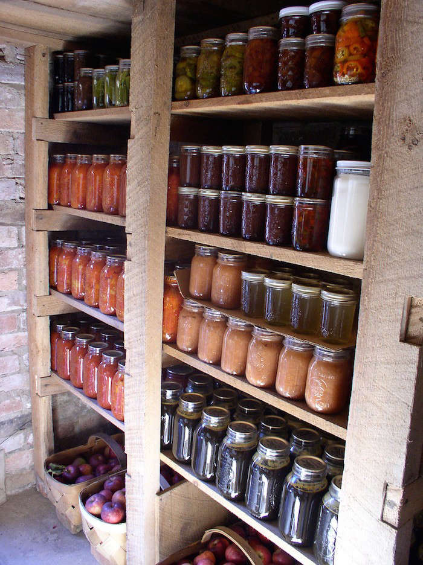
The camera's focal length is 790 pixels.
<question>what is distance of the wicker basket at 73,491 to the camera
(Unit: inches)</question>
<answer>Looks like 95.3 in.</answer>
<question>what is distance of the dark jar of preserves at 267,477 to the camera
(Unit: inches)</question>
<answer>Looks like 69.5 in.</answer>
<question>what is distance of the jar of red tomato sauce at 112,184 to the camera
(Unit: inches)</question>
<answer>Looks like 86.4 in.</answer>
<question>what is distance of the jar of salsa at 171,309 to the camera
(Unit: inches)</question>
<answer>Looks like 79.2 in.</answer>
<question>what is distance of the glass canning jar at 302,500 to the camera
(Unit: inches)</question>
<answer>Looks like 67.0 in.</answer>
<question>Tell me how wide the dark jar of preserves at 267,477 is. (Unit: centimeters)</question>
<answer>Looks like 8.1 cm.</answer>
